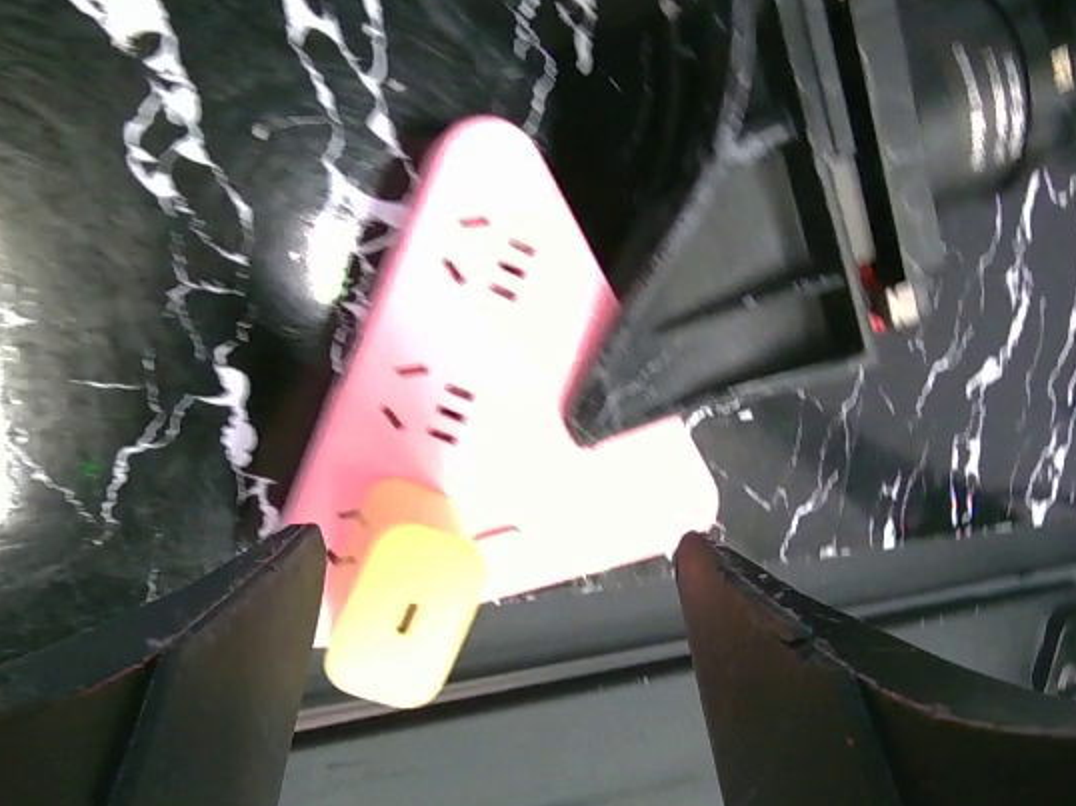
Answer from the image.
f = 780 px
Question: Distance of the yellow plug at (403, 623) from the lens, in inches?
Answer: 6.9in.

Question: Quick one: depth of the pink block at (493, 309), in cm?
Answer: 20.8cm.

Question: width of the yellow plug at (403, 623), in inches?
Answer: 1.1in.

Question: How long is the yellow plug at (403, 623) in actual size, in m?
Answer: 0.054m.

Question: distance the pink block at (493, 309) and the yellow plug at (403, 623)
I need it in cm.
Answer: 8.6cm.

